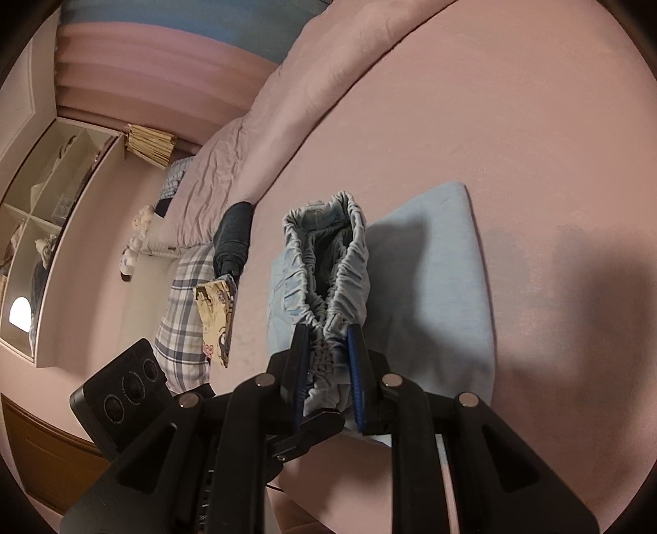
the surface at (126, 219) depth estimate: 1.253 m
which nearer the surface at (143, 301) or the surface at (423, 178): the surface at (423, 178)
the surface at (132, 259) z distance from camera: 1.138 m
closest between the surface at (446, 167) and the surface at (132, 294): the surface at (446, 167)
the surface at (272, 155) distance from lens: 0.555 m
